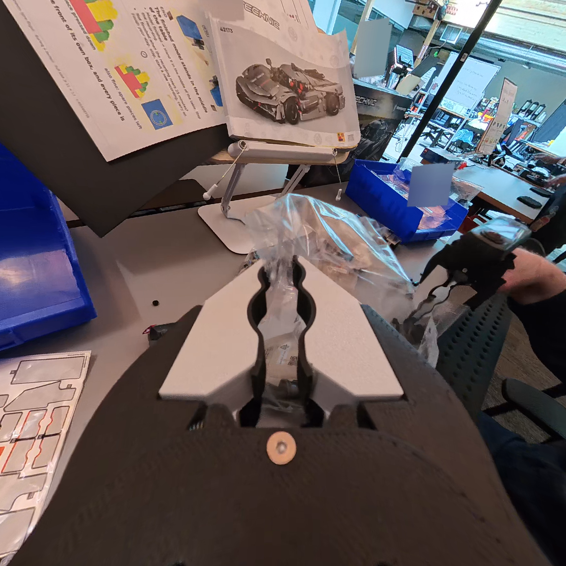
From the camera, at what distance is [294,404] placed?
285mm

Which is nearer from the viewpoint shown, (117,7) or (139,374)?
(139,374)

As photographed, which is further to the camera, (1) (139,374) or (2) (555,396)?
(2) (555,396)

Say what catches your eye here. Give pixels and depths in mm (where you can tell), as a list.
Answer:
- printed sheet (122, 70): 281 mm
- clear parts bag (318, 233)
- blue bin (34, 275): 314 mm
- grey worktop (171, 266): 387 mm
- sticker sheet (34, 428): 217 mm
- metal stand (243, 210)

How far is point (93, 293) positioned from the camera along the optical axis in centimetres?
32.1

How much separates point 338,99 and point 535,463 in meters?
0.64

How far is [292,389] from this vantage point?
28.3 centimetres

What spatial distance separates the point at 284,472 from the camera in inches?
1.80

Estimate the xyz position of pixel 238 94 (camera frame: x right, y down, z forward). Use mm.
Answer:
(-61, -261, 328)

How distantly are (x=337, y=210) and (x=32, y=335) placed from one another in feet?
1.13

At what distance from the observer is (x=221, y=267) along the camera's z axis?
1.359 feet

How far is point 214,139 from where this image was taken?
333mm

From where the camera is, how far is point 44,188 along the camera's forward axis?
37.2 cm

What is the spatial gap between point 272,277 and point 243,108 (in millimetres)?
326

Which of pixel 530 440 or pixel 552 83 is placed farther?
pixel 552 83

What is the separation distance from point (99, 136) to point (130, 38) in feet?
0.40

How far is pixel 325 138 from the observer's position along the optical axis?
0.43 meters

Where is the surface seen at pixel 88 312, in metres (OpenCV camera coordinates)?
(-0.215, 0.032, 0.262)
